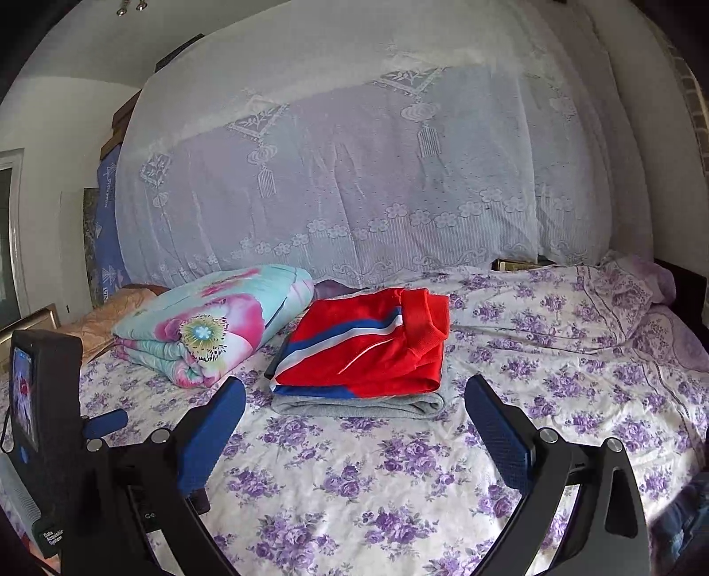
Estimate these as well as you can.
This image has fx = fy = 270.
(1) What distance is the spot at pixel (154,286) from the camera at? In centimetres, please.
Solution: 80
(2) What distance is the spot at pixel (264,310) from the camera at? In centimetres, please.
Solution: 55
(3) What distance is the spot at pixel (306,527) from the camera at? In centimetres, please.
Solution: 19
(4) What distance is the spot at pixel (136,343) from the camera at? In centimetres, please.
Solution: 46
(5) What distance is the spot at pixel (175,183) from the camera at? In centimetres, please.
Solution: 72
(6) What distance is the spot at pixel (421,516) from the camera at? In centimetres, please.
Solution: 19
